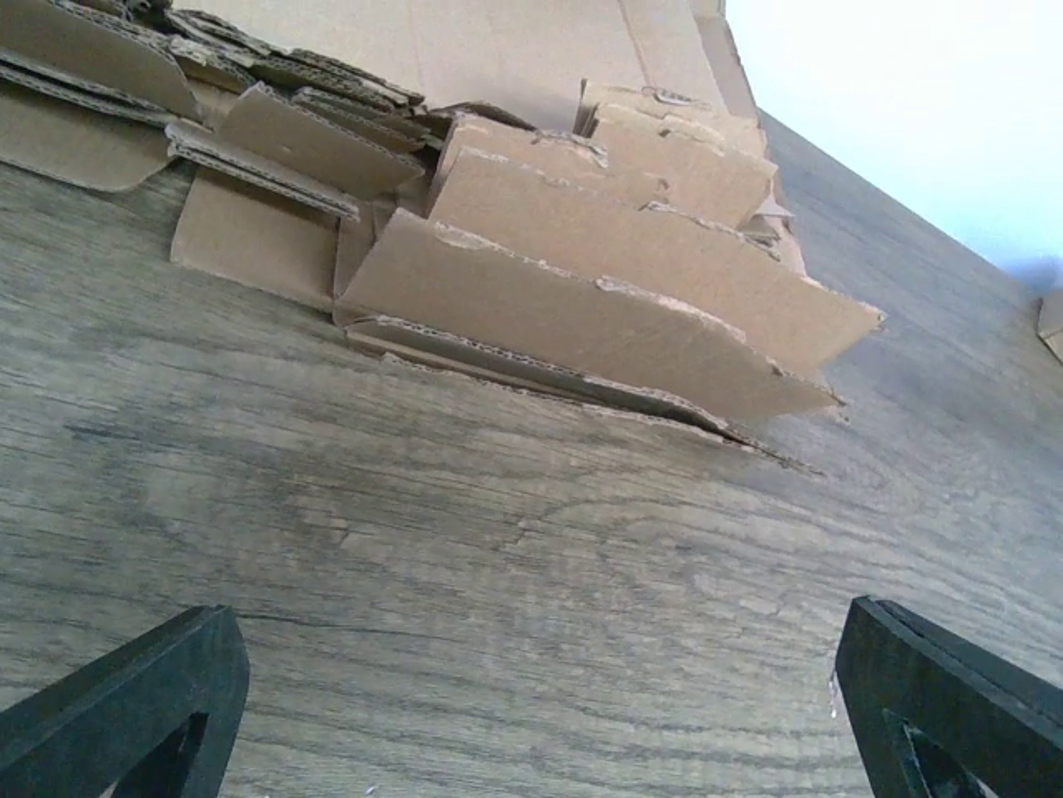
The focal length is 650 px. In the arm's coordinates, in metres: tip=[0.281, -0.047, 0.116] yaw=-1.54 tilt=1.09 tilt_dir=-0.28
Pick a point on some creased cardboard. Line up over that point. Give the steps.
Creased cardboard: pixel (603, 328)
Going straight down, the gripper lands at: (345, 722)
Offset right in the image ≈ 0.049 m
Offset up in the image ≈ 0.110 m
Image right, in the arm's axes = (cos(yaw), sin(yaw)) = (cos(-1.54), sin(-1.54)) = (0.031, -1.000)
Image up, in the arm's axes = (-sin(yaw), cos(yaw)) = (1.000, 0.031)
Move = offset right * image right + offset up * image up = 0.049 * (0.031, -1.000) + 0.110 * (1.000, 0.031) = (0.112, -0.046) m
Goal = tip + move = (0.281, -0.047) + (0.112, -0.046) = (0.393, -0.093) m
Distance to move = sqrt(0.112^2 + (-0.046)^2) = 0.121 m
Lined up before the move (within 0.02 m)? 0.121 >= 0.02, so no
